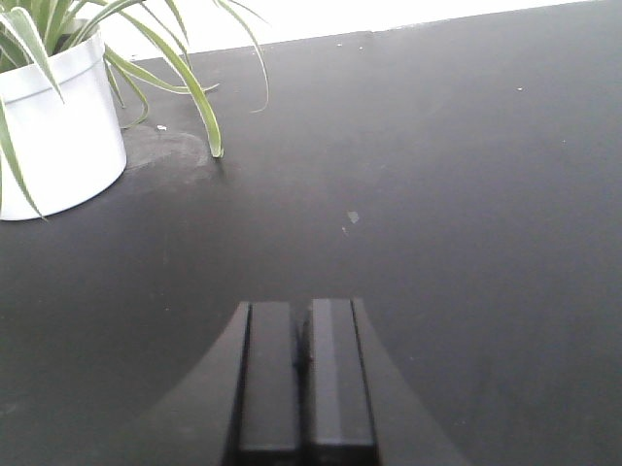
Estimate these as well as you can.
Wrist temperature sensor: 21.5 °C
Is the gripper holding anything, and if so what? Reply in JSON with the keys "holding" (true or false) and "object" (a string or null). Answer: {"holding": false, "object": null}
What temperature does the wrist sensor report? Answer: 21.5 °C
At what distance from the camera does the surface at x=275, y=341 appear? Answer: approx. 10.2 cm
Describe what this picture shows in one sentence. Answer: A black gripper points out over a dark, mostly empty surface, with a leafy green plant in a white pot at the upper left.
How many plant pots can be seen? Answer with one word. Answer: One
